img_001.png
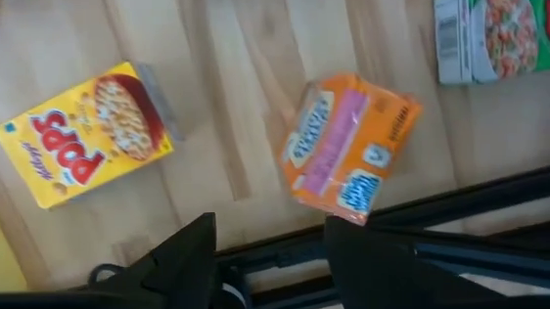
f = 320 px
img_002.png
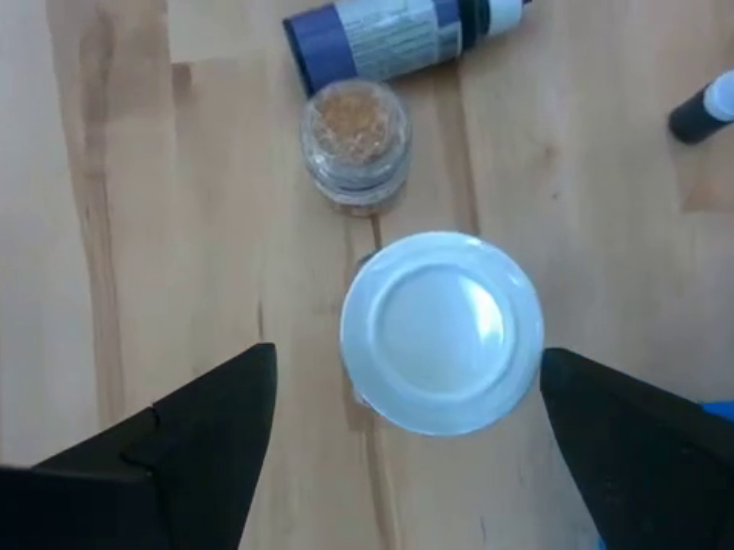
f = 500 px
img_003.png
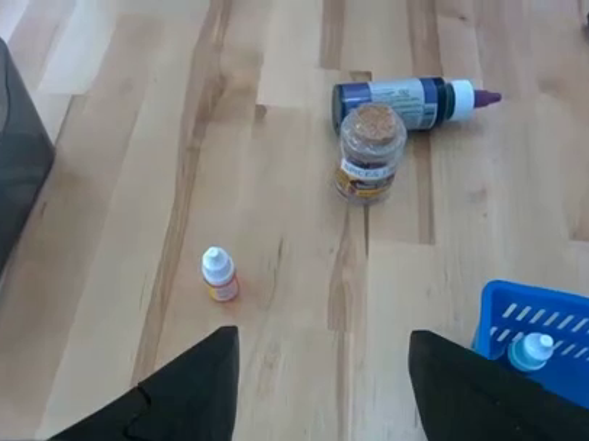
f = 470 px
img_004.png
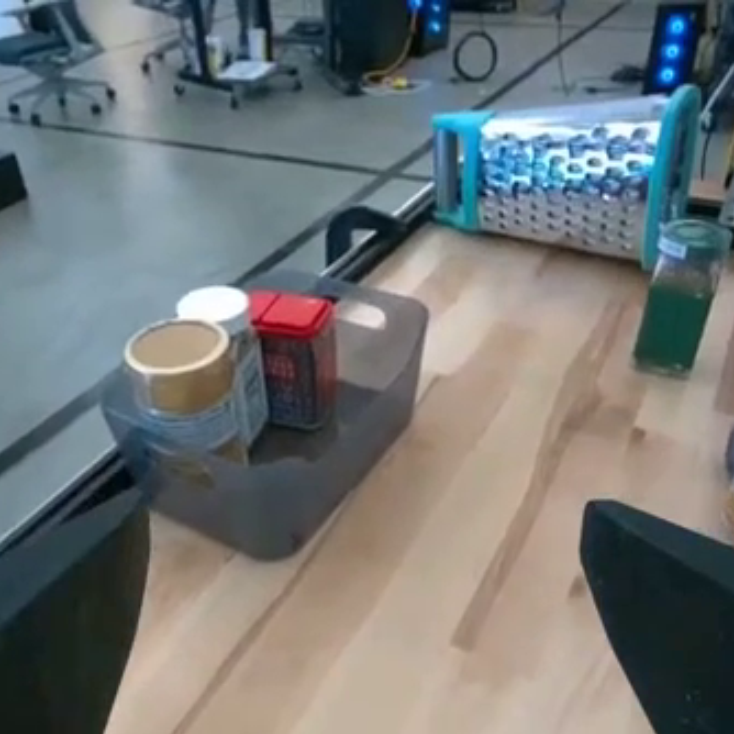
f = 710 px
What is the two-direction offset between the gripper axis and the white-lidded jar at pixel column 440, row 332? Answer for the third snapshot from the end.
right 0.6 cm and up 0.8 cm

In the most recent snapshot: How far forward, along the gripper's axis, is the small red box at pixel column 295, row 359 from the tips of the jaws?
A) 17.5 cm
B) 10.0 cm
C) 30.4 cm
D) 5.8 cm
C)

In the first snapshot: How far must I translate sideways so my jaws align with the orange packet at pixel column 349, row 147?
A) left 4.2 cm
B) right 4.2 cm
B)

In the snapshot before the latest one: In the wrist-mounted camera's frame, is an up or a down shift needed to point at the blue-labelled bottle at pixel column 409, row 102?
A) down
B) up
B)

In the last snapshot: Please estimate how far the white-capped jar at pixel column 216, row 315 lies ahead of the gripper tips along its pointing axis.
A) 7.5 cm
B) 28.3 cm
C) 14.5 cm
B)

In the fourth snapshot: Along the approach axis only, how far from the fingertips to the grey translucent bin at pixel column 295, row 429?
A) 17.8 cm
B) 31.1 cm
B)

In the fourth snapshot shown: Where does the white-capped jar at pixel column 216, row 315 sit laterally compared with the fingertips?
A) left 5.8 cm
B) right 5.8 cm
A)

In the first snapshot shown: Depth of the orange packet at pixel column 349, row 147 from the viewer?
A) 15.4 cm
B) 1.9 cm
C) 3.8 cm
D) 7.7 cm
A)

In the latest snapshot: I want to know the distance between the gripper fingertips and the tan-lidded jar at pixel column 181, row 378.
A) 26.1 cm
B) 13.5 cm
A)

